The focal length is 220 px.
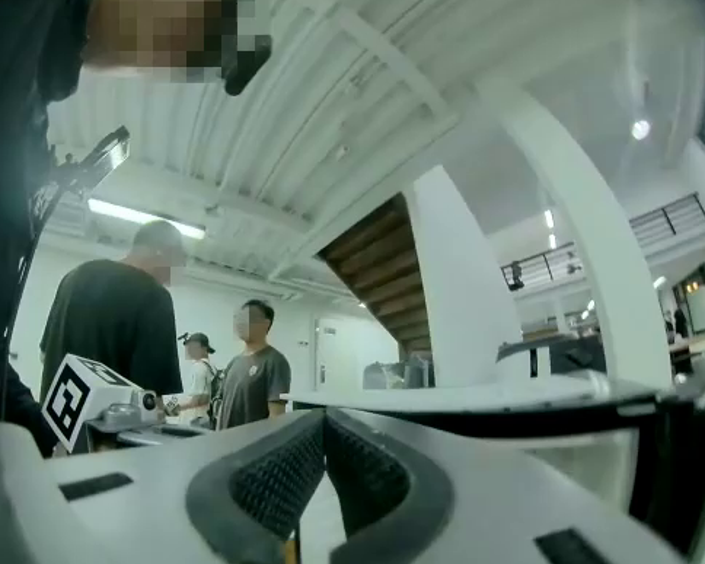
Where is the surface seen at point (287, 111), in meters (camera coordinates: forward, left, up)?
(1.314, 0.419, 1.212)

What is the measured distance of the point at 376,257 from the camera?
8.377ft

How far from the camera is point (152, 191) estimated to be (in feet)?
5.353

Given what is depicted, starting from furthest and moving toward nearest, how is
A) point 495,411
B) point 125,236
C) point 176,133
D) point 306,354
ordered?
point 306,354, point 125,236, point 176,133, point 495,411

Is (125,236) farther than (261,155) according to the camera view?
Yes

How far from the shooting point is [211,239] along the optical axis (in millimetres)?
2475

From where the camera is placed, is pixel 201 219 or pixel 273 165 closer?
pixel 273 165

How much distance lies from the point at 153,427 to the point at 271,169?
2041 millimetres

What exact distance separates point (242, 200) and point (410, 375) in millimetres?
2067

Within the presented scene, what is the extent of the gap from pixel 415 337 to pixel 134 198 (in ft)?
12.740

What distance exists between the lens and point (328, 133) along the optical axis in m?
1.519

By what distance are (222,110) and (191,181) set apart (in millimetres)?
762

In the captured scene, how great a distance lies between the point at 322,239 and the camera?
233.0 cm

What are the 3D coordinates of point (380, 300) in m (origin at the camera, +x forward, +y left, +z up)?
(2.895, -0.377, -0.246)

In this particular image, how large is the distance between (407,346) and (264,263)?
8.046 feet

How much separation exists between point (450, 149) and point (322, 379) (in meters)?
3.673

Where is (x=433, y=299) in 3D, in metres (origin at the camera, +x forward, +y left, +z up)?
(1.326, -0.498, -0.102)

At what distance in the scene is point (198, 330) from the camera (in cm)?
273.1

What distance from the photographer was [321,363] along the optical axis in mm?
3706

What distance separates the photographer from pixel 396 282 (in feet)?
8.816

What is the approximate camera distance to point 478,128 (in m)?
1.220

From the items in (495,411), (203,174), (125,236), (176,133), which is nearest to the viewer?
(495,411)

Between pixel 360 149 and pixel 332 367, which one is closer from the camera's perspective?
pixel 360 149
